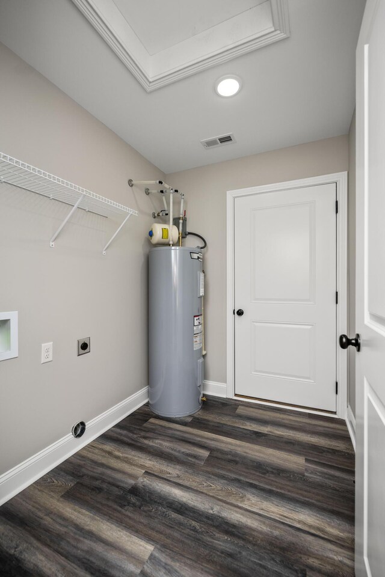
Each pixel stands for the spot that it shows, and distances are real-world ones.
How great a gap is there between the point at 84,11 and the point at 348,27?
1267 millimetres

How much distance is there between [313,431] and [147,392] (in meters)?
1.48

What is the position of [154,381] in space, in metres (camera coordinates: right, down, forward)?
(-0.34, 0.82, 2.31)

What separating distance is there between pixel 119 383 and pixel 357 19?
2.68 meters

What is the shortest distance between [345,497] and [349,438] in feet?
2.10

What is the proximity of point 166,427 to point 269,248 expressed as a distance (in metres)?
1.78

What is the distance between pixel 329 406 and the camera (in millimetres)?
2256

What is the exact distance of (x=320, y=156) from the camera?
2.27m

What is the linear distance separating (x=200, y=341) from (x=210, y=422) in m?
0.67

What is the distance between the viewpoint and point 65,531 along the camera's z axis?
120 centimetres

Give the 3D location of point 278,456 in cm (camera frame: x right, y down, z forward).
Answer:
(57, 111, 173)

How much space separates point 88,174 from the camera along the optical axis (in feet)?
6.23

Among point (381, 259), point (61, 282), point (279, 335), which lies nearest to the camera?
point (381, 259)

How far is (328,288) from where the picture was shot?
2.26 m

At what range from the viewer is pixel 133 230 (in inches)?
92.8

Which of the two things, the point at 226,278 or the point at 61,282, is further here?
the point at 226,278

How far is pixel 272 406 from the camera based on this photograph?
242cm

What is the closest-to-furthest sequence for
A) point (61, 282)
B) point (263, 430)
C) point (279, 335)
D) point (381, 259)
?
point (381, 259) → point (61, 282) → point (263, 430) → point (279, 335)

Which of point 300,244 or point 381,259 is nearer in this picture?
point 381,259

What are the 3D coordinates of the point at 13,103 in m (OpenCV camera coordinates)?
(-0.96, -1.00, 1.41)

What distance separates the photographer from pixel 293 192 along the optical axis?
2.37m

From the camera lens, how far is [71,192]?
157cm

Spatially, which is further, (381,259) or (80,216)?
(80,216)
